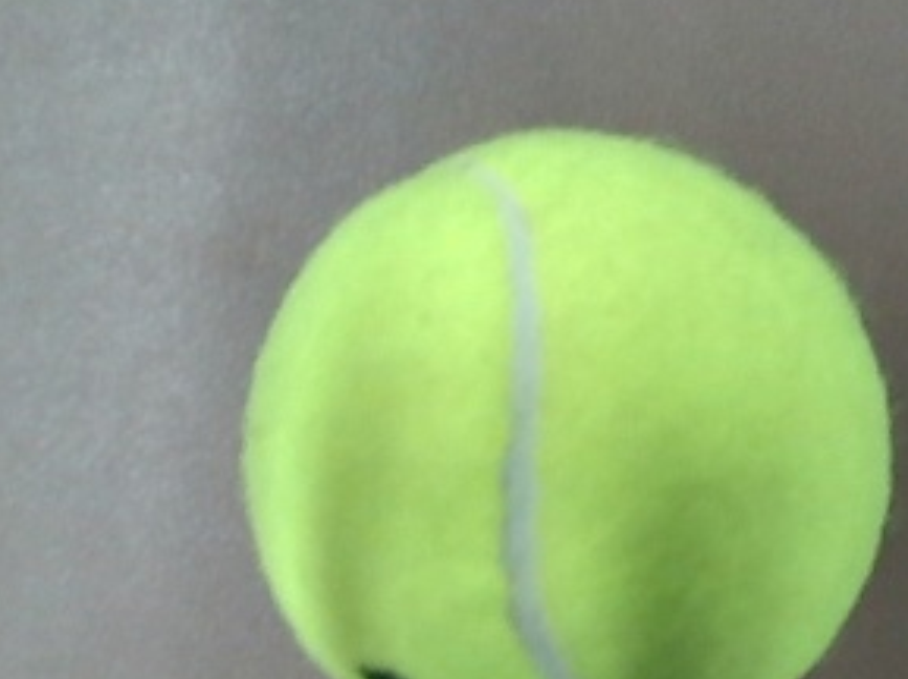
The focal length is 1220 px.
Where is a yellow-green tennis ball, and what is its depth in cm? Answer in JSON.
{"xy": [567, 457], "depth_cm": 10.8}
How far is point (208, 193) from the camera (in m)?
0.149
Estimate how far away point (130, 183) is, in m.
0.148
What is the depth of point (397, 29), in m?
0.148
